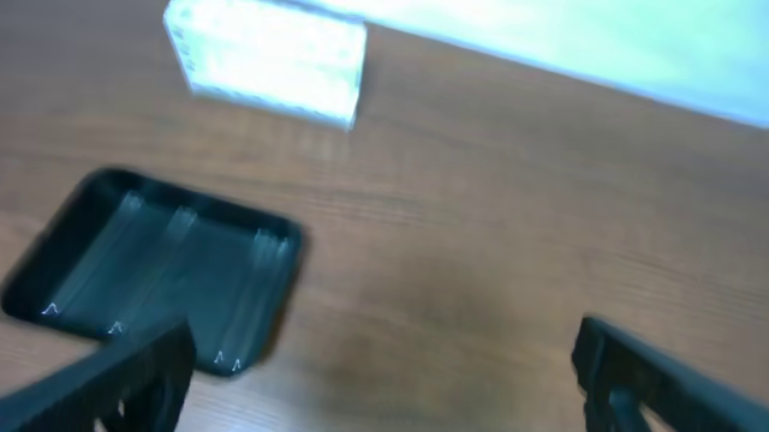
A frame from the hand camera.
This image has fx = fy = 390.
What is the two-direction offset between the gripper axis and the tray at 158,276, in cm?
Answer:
Left: 19.3 centimetres and down: 12.5 centimetres
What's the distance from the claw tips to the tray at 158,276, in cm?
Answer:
29.9 centimetres
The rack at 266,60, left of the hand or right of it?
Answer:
Left
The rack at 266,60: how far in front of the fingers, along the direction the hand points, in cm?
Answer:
33.0 centimetres
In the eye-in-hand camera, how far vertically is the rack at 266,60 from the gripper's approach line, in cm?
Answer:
Up: 3.0 centimetres
